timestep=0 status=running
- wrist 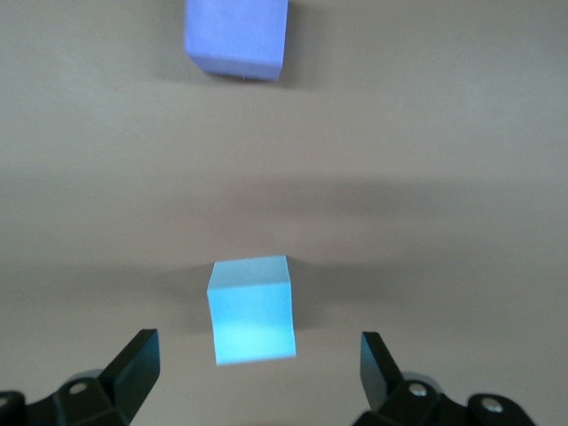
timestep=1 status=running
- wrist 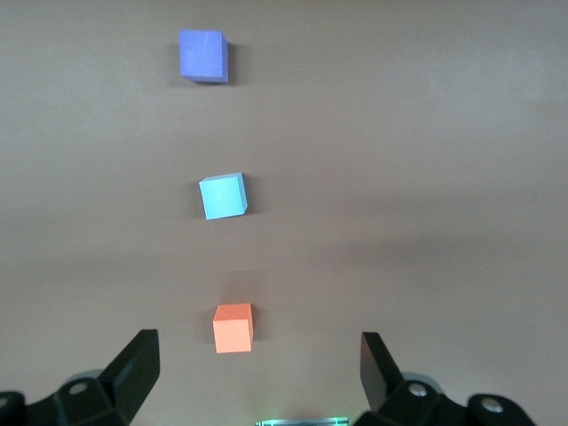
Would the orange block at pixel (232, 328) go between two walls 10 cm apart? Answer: yes
